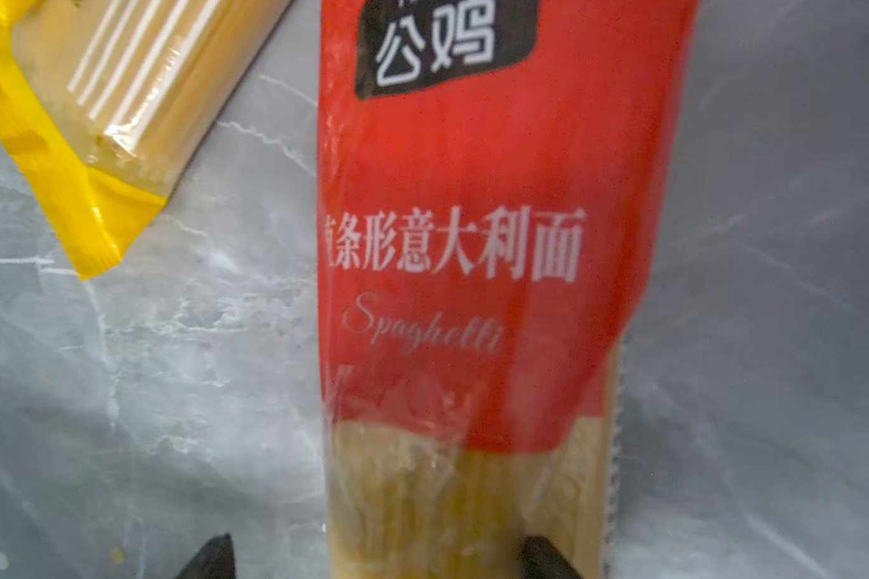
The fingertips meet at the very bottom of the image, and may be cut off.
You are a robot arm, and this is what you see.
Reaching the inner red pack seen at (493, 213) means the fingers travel 2.2 cm to the right, 6.9 cm up and 1.3 cm forward.
